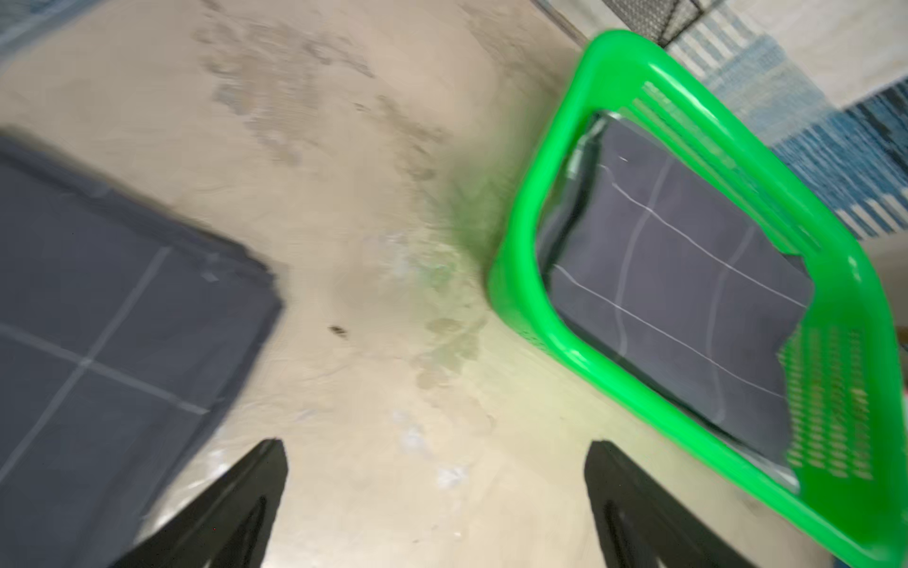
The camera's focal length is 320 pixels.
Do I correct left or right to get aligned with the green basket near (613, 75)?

Right

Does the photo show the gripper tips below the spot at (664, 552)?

No

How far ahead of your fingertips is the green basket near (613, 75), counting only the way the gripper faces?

0.234 m

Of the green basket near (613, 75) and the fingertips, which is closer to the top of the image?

The green basket near (613, 75)

